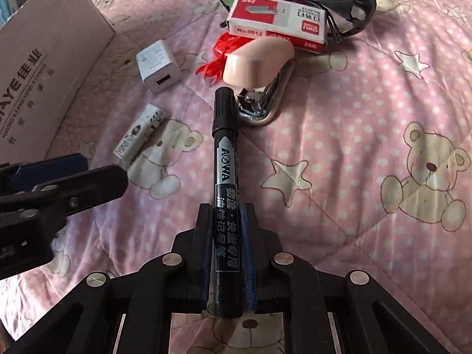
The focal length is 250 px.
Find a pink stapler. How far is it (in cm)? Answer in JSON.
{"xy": [261, 68], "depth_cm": 12.6}
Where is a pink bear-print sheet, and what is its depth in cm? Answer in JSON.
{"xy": [402, 160], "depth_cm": 11.2}
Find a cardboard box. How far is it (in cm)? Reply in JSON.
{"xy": [254, 17], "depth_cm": 15.8}
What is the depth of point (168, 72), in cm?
18.8
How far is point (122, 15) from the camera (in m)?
0.317
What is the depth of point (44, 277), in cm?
14.5
